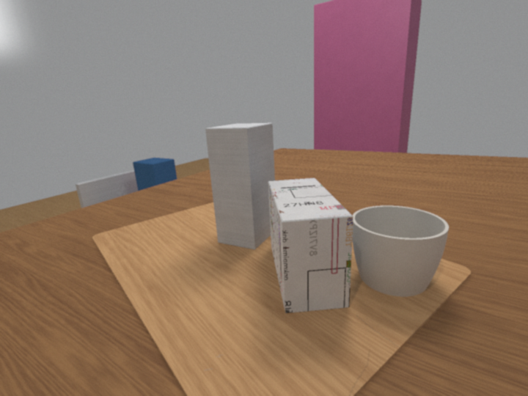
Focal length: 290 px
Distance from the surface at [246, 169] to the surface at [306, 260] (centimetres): 12.7 centimetres
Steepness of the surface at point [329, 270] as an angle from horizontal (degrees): 90 degrees
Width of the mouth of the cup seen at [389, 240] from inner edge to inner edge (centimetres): 7.0 centimetres
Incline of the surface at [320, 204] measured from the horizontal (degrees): 0 degrees
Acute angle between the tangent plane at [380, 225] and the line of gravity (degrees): 6 degrees
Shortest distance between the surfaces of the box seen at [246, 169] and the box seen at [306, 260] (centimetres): 1.4 centimetres
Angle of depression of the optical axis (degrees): 18 degrees
